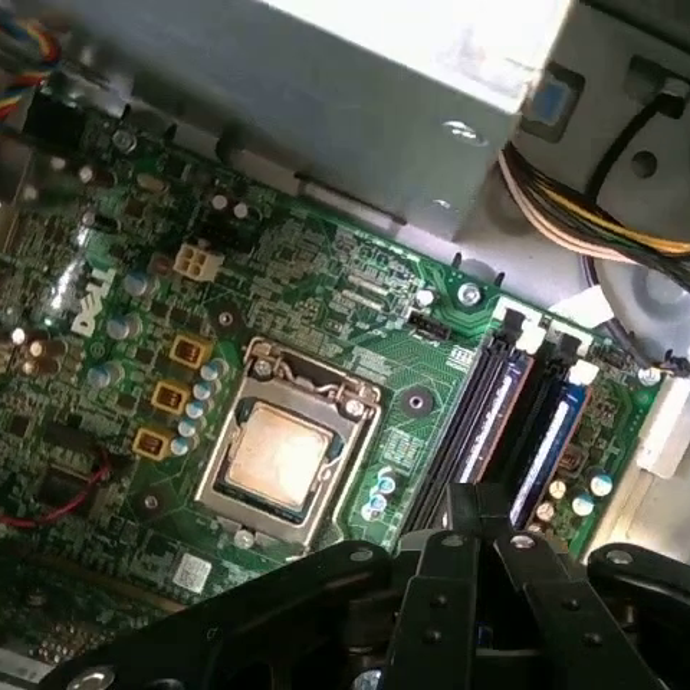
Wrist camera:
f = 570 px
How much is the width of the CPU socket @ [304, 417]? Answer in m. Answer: 0.050 meters
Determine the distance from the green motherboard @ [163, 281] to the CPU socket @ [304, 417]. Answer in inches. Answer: 2.8 inches
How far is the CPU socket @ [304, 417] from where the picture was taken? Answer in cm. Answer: 20.4 centimeters
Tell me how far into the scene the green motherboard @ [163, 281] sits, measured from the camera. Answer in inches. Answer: 8.0 inches
